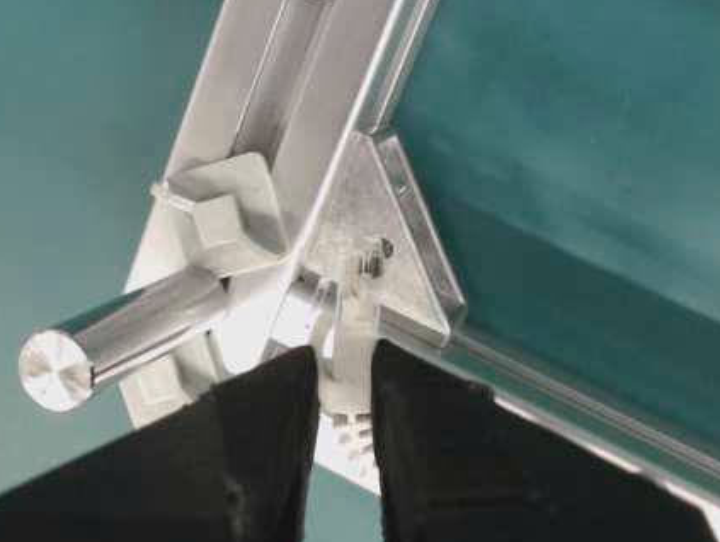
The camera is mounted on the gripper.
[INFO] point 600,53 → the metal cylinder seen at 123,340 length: 10.4 cm
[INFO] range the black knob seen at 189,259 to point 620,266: no black knob visible
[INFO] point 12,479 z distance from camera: 26.3 cm
